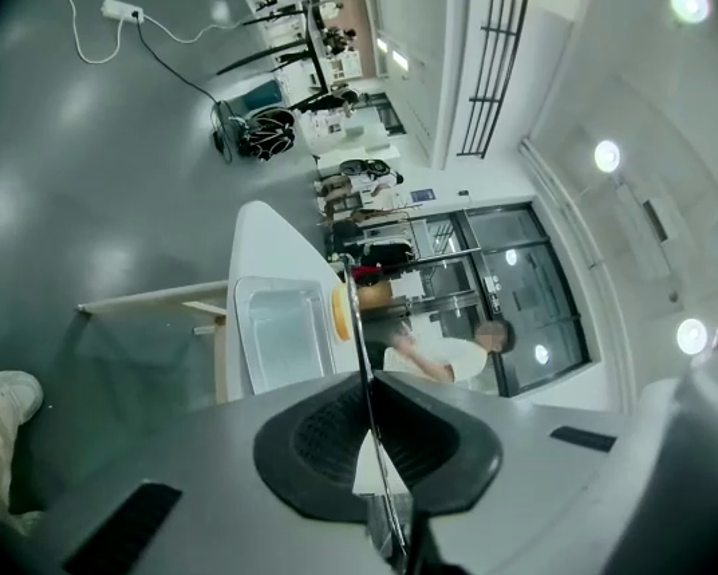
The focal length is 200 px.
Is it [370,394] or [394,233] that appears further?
[394,233]

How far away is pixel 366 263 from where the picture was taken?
3.08m

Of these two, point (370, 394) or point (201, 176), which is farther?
point (201, 176)

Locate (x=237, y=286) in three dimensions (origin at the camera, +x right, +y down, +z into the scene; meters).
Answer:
(-0.110, 0.000, 0.169)

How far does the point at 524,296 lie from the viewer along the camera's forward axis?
113.70 inches

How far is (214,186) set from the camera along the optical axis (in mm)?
974

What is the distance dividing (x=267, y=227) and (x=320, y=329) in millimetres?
189

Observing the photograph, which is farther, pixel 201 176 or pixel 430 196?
pixel 430 196

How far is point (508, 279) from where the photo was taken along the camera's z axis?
3.02 metres

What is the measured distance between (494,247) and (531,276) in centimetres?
86.8

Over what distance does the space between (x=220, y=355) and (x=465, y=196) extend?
13.231 feet

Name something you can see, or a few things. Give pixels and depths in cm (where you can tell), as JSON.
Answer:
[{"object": "thin rack wire", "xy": [359, 335]}, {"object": "tray", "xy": [280, 330], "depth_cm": 24.5}]

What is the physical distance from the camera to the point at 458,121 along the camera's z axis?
2.51 metres

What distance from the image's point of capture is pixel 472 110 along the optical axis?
2.38m

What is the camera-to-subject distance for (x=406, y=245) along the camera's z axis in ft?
9.72

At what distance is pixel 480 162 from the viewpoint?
331.3cm

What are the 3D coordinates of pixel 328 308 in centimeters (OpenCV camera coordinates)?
(-6.5, 4.7, 43.5)

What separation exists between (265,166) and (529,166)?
477.6 centimetres
